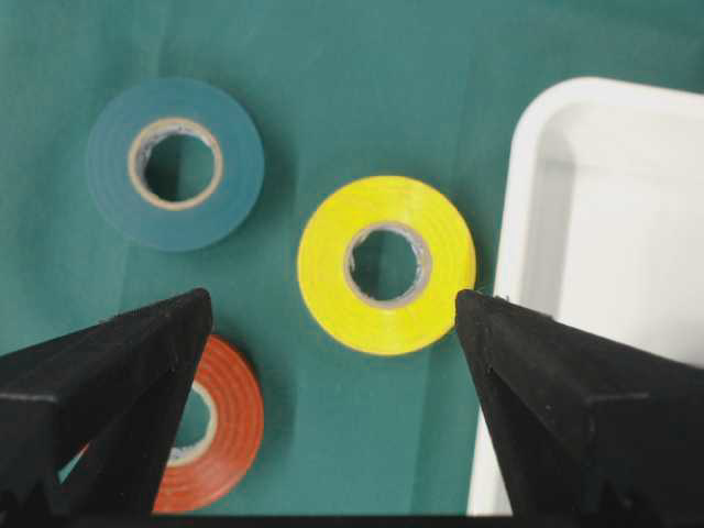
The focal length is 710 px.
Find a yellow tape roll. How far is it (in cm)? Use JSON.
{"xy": [394, 327], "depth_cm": 28.8}
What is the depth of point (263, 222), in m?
0.30
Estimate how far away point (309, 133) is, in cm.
29.9
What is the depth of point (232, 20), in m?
0.29
